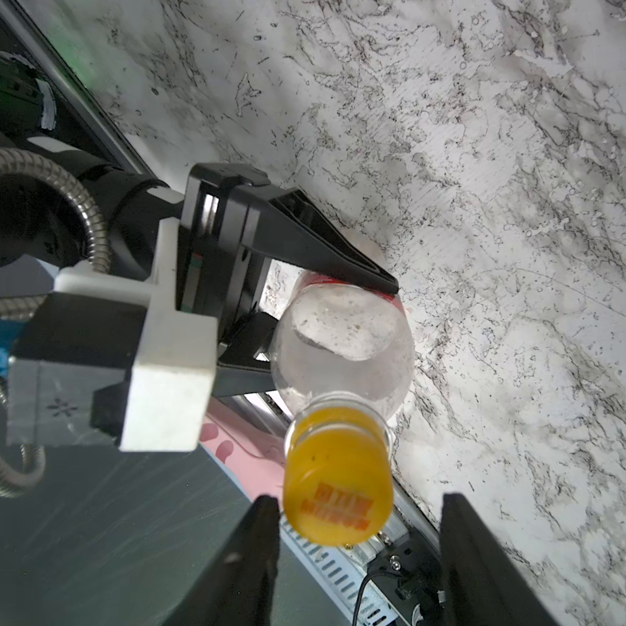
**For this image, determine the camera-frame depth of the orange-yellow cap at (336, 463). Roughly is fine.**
9 cm

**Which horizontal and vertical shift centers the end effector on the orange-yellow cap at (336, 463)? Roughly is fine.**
Left by 1 cm, up by 2 cm

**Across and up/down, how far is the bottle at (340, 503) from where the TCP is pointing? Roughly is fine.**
Left by 1 cm, up by 1 cm

